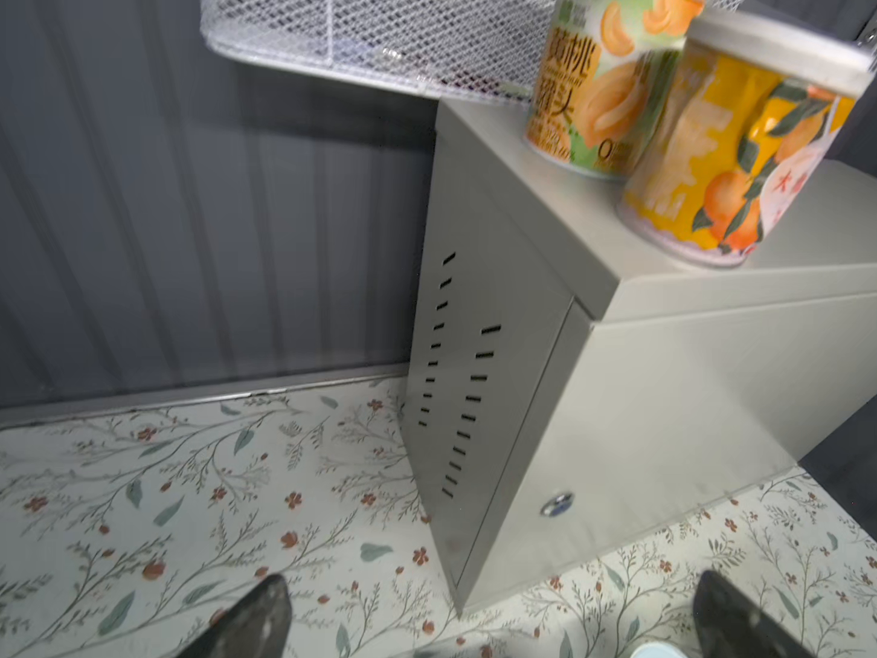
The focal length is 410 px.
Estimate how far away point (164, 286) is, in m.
0.422
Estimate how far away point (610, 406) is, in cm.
22.0
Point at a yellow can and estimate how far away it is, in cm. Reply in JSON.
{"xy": [769, 84], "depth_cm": 13.6}
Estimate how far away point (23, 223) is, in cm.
34.6
